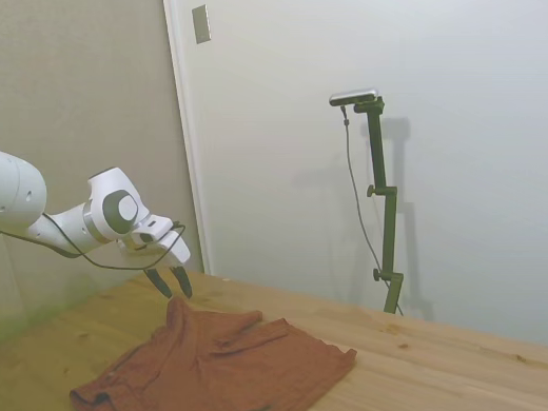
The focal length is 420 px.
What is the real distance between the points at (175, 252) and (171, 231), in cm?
5.0
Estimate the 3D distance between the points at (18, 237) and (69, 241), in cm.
10.5
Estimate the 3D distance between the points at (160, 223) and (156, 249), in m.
0.063
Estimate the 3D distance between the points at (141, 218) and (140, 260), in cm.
12.8
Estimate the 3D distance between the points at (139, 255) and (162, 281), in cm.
9.6
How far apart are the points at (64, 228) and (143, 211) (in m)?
0.172
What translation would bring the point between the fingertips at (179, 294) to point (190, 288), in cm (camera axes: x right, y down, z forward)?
2.8, -2.0, -2.9
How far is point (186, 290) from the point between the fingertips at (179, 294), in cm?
4.8
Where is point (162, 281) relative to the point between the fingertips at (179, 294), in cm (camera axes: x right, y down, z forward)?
-4.2, -3.0, 0.9
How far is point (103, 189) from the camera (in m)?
0.839
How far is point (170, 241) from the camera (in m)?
0.892
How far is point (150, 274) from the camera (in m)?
1.012
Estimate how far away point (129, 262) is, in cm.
101.9
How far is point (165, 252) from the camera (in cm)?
91.1
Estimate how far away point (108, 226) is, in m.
0.797
